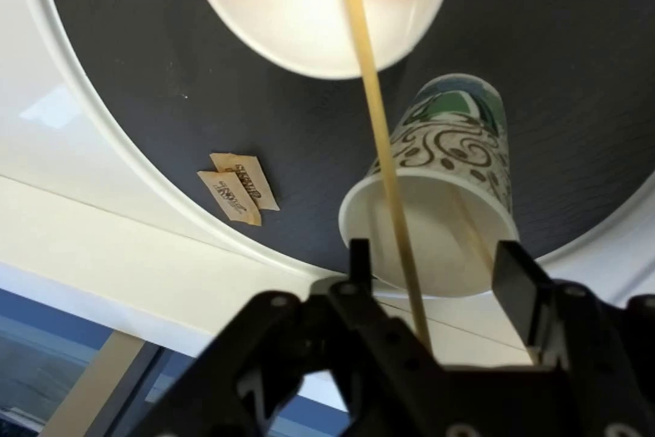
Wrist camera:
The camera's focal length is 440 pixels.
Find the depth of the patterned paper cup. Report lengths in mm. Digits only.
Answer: 205
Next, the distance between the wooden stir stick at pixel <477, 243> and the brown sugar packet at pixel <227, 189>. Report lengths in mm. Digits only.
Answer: 253
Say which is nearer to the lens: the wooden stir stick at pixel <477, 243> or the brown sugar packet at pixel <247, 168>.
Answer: wooden stir stick
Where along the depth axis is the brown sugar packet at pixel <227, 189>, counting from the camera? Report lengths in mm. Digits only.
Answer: 404
